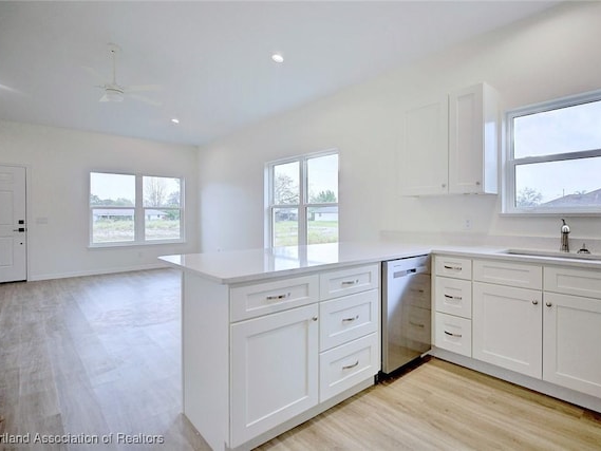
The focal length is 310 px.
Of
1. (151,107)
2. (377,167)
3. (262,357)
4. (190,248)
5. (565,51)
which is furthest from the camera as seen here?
(190,248)

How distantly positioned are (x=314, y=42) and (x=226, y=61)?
100cm

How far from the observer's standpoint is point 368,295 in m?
2.09

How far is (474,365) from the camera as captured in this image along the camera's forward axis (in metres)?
2.37

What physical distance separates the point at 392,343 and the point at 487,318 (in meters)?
0.71

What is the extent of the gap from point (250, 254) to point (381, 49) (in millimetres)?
2425

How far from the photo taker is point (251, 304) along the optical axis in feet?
4.95

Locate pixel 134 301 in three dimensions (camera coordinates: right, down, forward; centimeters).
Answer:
(-227, 104, 438)

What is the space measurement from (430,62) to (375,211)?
166 centimetres

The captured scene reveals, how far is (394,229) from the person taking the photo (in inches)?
138

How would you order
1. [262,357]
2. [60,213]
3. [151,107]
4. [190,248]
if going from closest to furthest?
1. [262,357]
2. [151,107]
3. [60,213]
4. [190,248]

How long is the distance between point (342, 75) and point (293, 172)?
1.76 metres

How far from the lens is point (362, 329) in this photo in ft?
6.77

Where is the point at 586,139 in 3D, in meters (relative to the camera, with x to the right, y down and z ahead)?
(2.20, -0.66, 2.34)

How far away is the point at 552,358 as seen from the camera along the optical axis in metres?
1.93

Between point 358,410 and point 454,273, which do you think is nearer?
point 358,410

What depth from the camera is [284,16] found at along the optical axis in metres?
2.60

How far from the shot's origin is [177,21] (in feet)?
8.80

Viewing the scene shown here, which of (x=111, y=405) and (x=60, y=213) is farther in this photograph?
(x=60, y=213)

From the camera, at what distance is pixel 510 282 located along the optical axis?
6.89ft

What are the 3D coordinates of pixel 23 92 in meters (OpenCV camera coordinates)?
(-3.64, -1.75, 4.26)

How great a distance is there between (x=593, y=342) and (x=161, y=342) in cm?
325

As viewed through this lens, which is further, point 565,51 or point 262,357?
point 565,51
